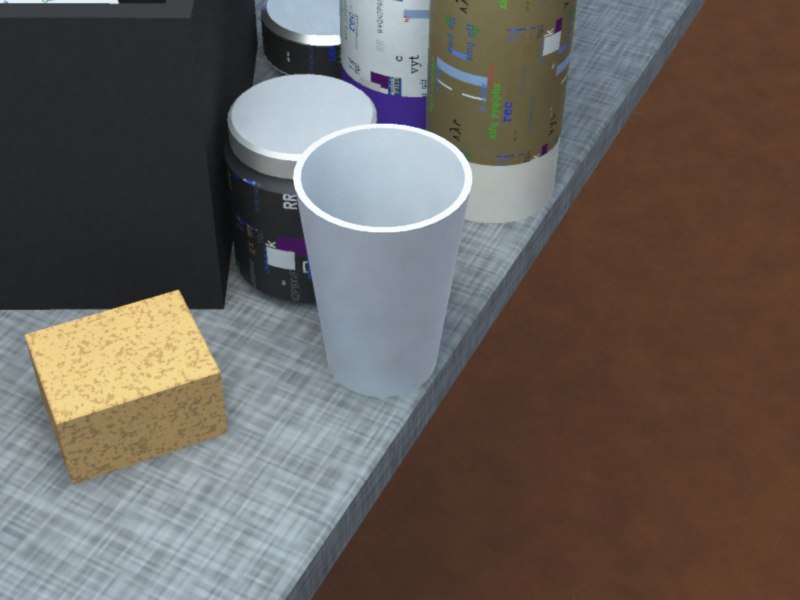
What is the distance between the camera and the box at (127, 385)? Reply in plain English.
Roughly 0.5 metres.
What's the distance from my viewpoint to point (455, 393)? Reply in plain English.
Somewhere near 1.8 metres.
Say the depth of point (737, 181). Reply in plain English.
Somewhere near 2.2 metres.
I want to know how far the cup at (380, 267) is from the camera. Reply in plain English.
Maybe 0.5 metres.
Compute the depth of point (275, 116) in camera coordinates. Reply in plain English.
Somewhere near 0.6 metres.
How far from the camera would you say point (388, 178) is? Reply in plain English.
Roughly 0.6 metres from the viewpoint.
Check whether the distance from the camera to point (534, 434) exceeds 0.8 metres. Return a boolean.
True
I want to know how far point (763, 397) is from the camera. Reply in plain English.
I'd say 1.8 metres.
